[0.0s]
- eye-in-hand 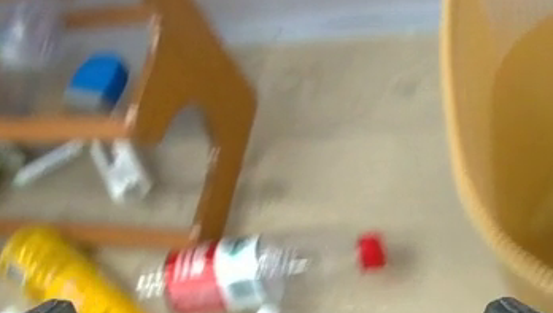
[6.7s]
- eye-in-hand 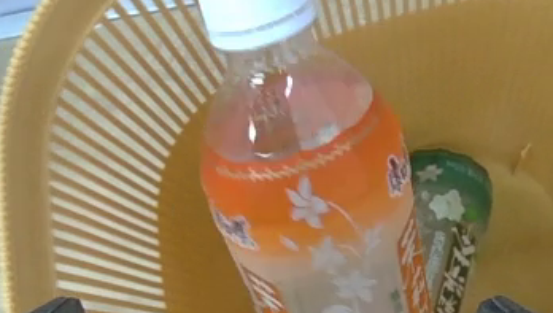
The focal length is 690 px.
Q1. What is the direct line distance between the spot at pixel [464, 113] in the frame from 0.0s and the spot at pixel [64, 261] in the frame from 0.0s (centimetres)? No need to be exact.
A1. 46 centimeters

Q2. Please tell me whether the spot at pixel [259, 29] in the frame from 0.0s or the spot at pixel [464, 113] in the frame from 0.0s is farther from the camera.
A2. The spot at pixel [259, 29] in the frame from 0.0s

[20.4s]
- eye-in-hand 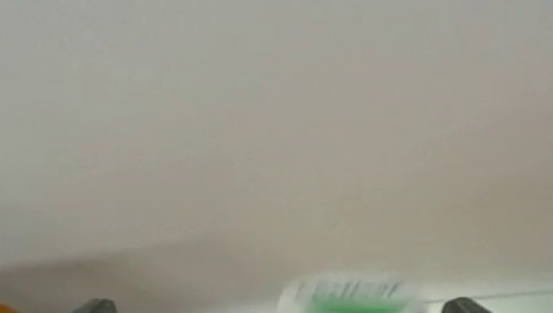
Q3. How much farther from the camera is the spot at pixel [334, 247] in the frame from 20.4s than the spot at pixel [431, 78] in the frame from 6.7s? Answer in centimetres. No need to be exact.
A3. 21 centimeters

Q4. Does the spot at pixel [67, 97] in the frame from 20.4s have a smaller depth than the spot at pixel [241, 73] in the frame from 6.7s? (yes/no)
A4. No

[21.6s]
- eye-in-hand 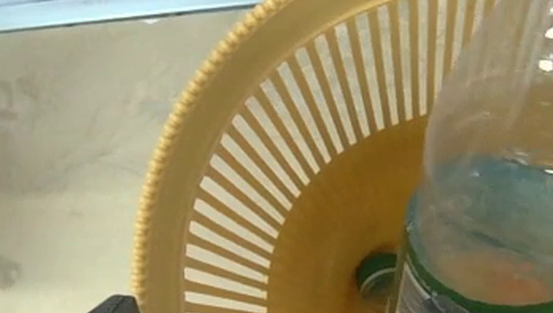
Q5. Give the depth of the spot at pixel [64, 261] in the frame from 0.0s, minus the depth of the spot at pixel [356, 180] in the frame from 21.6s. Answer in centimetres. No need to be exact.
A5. 41 centimeters

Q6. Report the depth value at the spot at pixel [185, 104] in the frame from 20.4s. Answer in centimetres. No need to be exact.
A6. 43 centimeters

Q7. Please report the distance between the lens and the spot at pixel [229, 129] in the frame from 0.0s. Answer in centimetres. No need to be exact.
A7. 69 centimeters

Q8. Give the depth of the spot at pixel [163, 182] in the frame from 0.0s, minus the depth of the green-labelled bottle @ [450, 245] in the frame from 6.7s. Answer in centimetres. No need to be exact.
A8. 36 centimeters

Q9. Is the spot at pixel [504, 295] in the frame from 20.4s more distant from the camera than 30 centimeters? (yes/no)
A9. Yes

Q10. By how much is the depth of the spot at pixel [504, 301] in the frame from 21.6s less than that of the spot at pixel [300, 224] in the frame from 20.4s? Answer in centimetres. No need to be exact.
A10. 34 centimeters

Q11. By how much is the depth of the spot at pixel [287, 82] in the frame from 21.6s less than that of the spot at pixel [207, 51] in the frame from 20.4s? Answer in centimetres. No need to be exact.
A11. 20 centimeters

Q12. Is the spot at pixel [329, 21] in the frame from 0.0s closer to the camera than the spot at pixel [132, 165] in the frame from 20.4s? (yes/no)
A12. No

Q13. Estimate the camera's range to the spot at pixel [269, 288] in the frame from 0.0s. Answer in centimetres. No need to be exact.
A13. 58 centimeters

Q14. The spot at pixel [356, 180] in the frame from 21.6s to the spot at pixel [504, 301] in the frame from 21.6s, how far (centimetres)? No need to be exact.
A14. 7 centimeters

